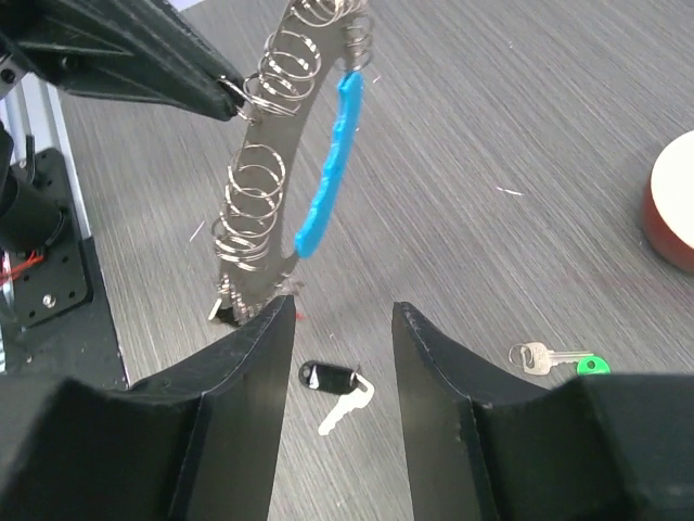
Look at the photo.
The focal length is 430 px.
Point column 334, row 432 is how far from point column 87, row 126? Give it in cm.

Approximately 43.4 centimetres.

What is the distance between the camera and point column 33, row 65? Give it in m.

0.166 metres.

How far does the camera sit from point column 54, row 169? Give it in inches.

The depth is 17.8 inches.

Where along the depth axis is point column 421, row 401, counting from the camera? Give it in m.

Around 0.092 metres.

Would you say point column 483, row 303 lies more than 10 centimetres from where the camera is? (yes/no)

yes

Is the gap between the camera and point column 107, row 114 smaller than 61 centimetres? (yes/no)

yes

